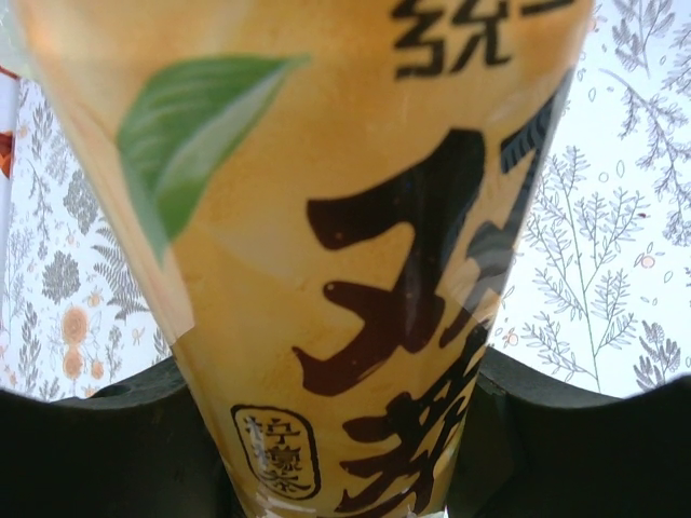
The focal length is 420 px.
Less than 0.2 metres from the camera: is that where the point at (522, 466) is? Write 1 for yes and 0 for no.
1

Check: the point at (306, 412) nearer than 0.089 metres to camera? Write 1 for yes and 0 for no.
1

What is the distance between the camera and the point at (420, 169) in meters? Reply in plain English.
That's 0.048 metres.

